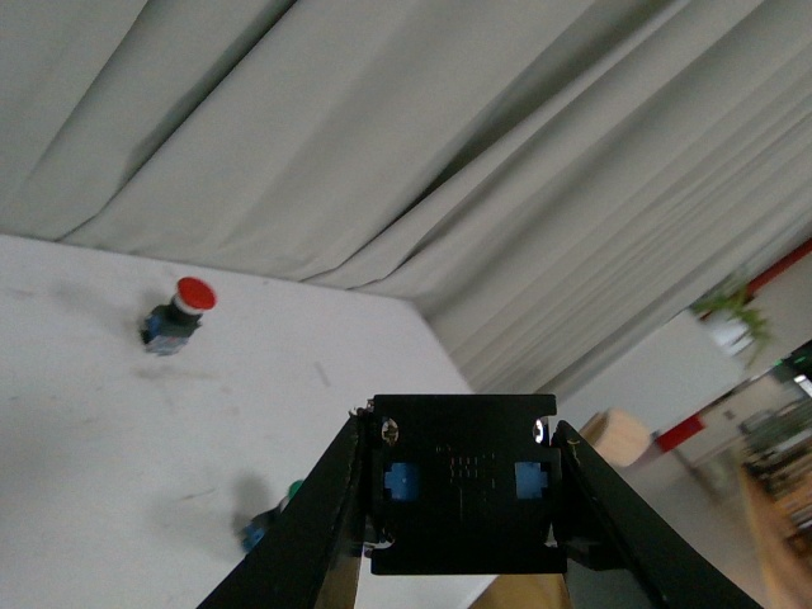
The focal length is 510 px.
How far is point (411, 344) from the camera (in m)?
0.922
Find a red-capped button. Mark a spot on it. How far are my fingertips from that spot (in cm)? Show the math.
Where the fingertips would meet: pixel (450, 417), depth ~ 10.2 cm
Red-capped button: pixel (196, 292), depth ~ 45.4 cm
Ahead = object depth - fingertip depth = 45.4 - 10.2 = 35.2 cm
Right of the fingertips ~ -19.8 cm
Down from the fingertips ~ -3.8 cm
Total distance = sqrt(ahead**2 + right**2 + down**2) = sqrt(35.2**2 + (-19.8)**2 + (-3.8)**2) = 40.6 cm
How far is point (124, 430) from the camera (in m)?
0.400
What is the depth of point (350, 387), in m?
0.683
